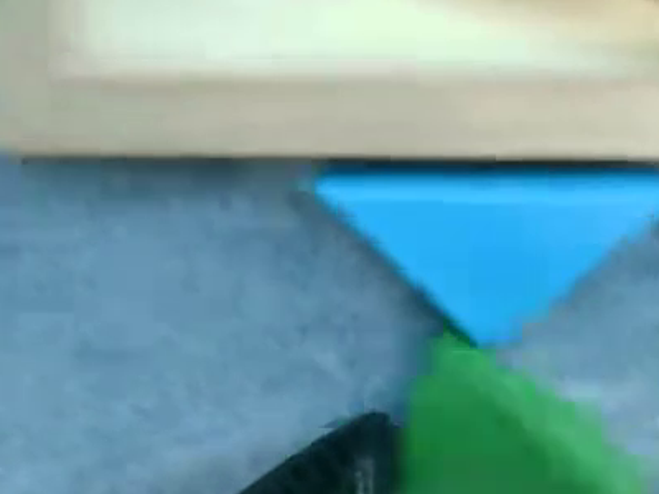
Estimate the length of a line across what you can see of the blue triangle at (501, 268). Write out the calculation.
Real span: about 2.4 cm
Opposite edges: (501, 340), (502, 165)
Span in pixels = sqrt((502 - 501)^2 + (340 - 165)^2) = 175 px
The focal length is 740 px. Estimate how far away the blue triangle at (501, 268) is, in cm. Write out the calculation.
Depth = focal length * real span / span in pixels = 740 * 2.4 / 175 = 10.1 cm
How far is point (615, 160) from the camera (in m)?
0.095
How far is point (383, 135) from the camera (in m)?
0.088
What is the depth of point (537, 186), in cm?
9.4
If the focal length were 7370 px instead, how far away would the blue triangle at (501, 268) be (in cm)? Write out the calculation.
Depth = focal length * real span / span in pixels = 7370 * 2.4 / 175 = 101.1 cm
